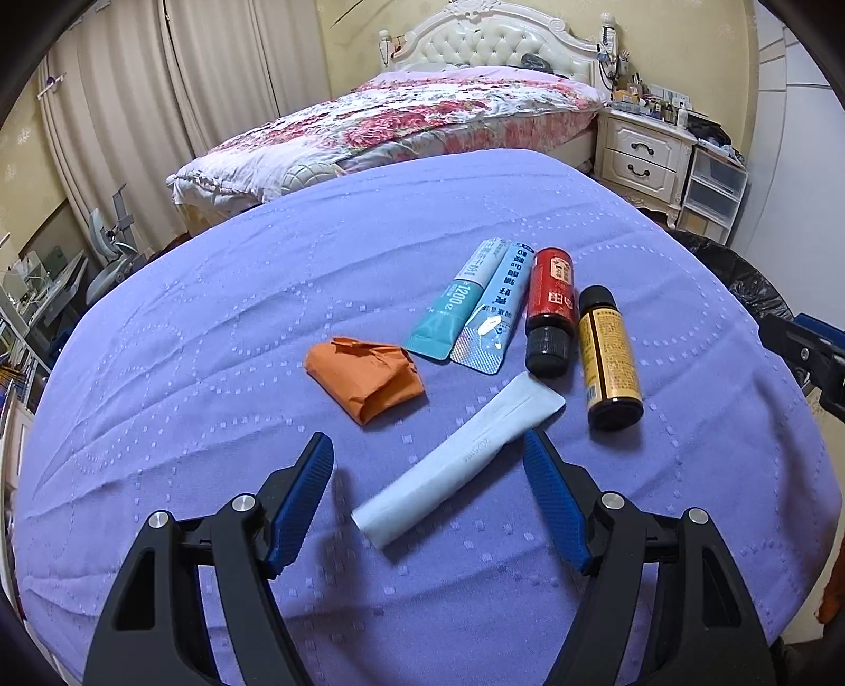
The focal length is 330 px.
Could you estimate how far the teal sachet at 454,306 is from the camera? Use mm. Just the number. 161
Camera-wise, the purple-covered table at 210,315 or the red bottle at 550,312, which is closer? red bottle
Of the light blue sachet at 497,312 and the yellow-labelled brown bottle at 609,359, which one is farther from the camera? light blue sachet
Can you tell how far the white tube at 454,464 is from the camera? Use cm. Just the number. 10.9
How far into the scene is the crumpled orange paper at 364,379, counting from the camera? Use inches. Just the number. 5.2
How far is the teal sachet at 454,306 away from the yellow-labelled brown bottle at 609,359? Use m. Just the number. 0.079
